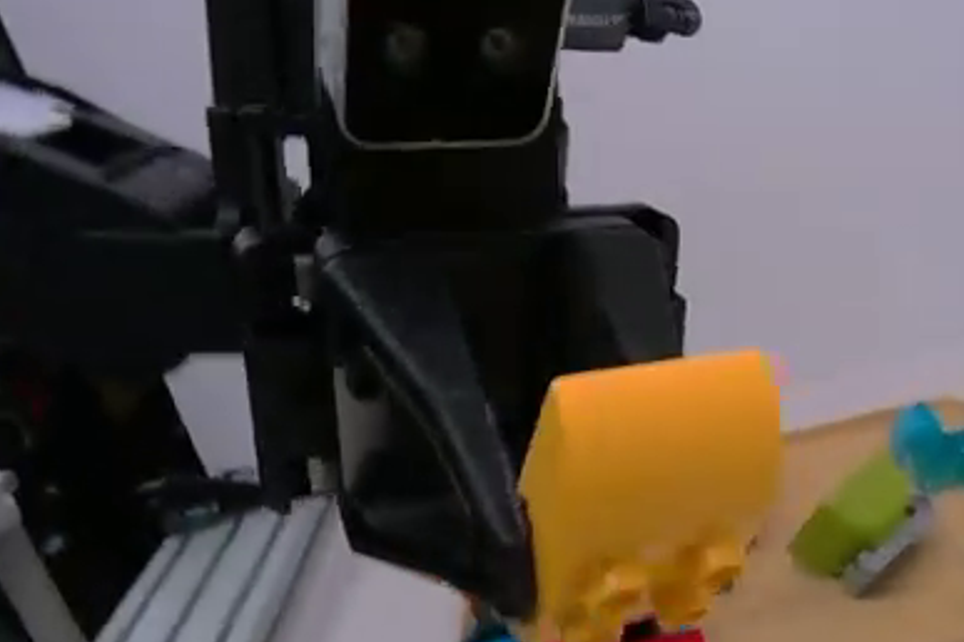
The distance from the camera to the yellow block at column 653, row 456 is 134 millimeters.
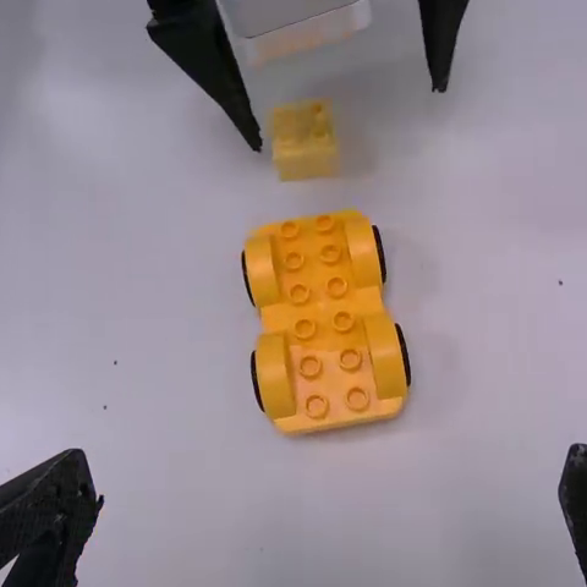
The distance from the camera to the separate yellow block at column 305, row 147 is 237 millimeters.
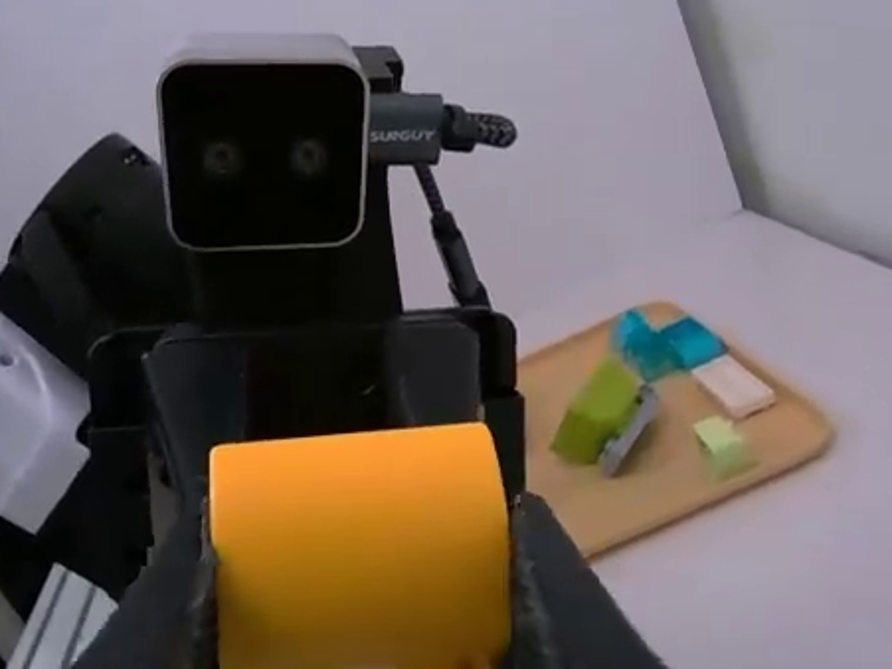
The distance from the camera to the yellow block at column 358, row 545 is 81 millimeters.
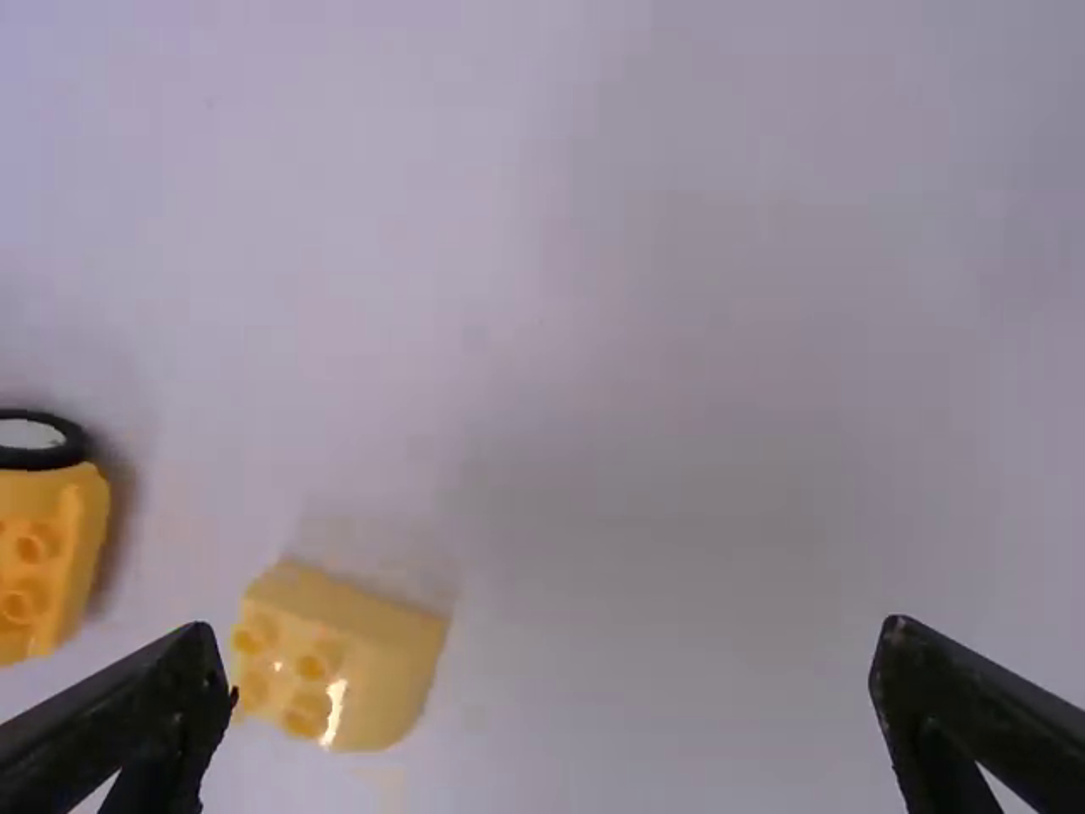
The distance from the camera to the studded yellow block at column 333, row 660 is 152 millimeters.
